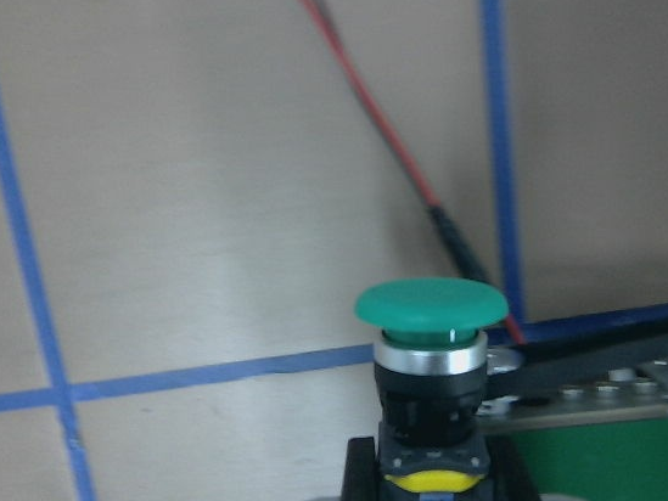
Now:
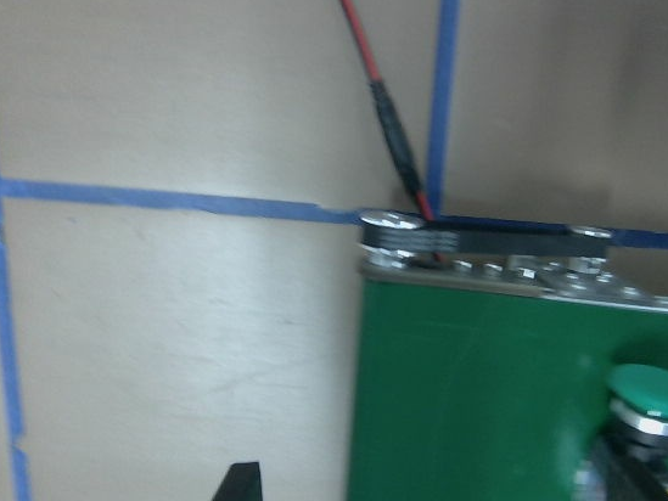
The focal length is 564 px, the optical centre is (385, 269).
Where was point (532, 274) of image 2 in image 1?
[652, 385]
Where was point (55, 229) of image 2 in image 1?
[131, 422]
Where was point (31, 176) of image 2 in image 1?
[99, 376]
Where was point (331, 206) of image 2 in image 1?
hidden
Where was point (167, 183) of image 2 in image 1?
[234, 353]
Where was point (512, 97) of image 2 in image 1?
[575, 188]
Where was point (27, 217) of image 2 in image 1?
[102, 416]
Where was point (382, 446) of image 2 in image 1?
out of view
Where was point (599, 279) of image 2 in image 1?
out of view
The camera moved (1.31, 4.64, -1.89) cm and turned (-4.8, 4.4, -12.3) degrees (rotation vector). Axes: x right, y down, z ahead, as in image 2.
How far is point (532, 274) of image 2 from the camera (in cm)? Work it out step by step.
Same point in image 1: (652, 385)
Lens distortion: small
With the camera's turn undone = (652, 385) rotated by (4.8, -4.4, 12.3) degrees = (573, 381)
Shift in y = 381 − 274 = 107 px
Pixels from centre = 381 − 269 = 112 px
Depth = (focal length × move down − pixels from centre × move ahead) ÷ shift = (564 × 4.64 − 112 × (-1.89)) ÷ 107 = (2616.96 − (-211.68)) ÷ 107 = 2828.64 ÷ 107 = 26.4 cm
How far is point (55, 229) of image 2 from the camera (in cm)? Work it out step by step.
Same point in image 1: (131, 422)
Lens distortion: small
With the camera's turn undone = (131, 422) rotated by (4.8, -4.4, 12.3) degrees = (59, 314)
Shift in y = 314 − 229 = 85 px
Pixels from centre = 314 − 269 = 45 px
Depth = (focal length × move down − pixels from centre × move ahead) ÷ shift = (564 × 4.64 − 45 × (-1.89)) ÷ 85 = (2616.96 − (-85.05)) ÷ 85 = 2702.01 ÷ 85 = 31.8 cm
